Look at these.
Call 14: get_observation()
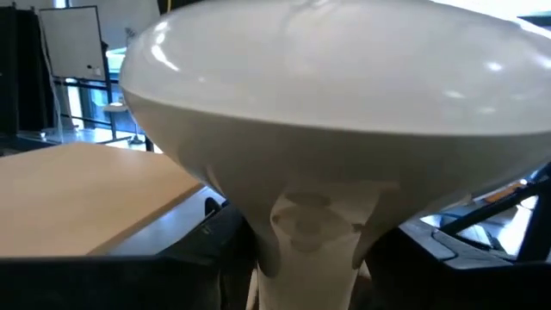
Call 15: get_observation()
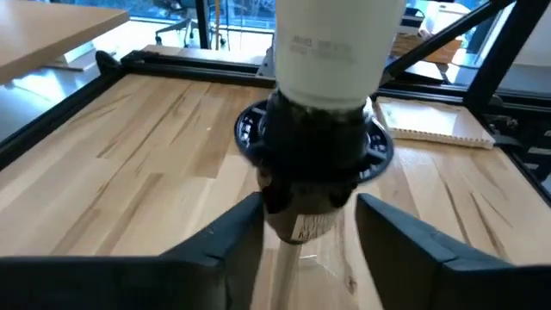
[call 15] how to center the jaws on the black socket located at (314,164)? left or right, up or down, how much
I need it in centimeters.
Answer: right by 0.1 / up by 2.6
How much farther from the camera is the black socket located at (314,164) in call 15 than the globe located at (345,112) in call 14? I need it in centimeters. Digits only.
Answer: 3.2
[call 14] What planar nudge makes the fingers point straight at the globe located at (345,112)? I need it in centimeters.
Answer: right by 0.2 / up by 4.6
